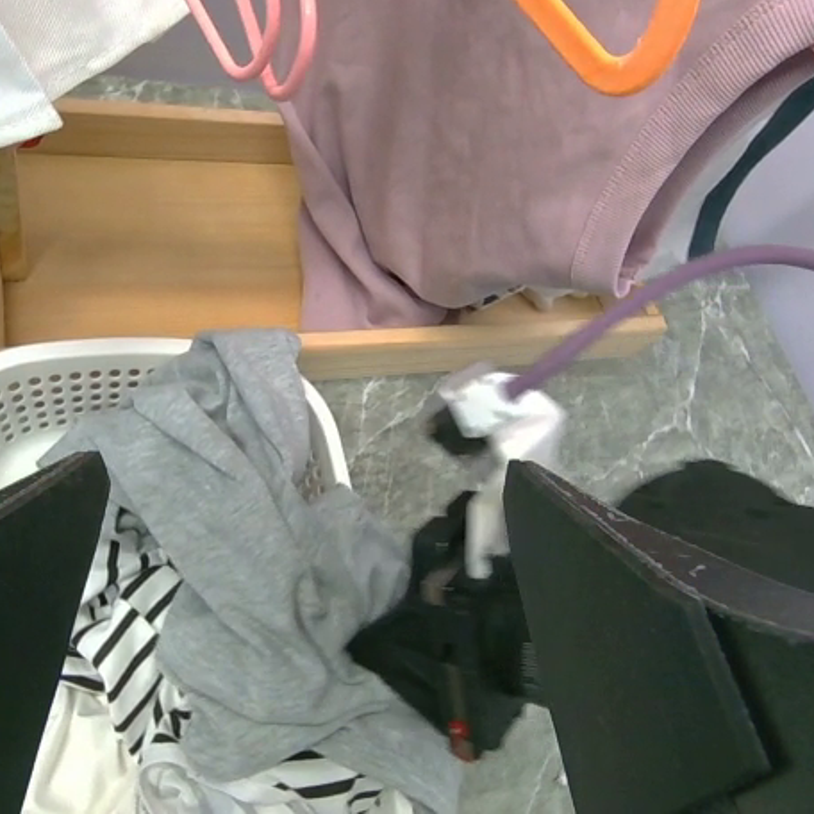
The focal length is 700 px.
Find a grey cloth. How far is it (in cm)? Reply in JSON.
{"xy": [288, 573], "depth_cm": 35.2}
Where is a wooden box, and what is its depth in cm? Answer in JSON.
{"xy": [145, 220], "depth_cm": 57.0}
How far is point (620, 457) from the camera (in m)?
0.617
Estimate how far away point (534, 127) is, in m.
0.361
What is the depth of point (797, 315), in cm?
77.5
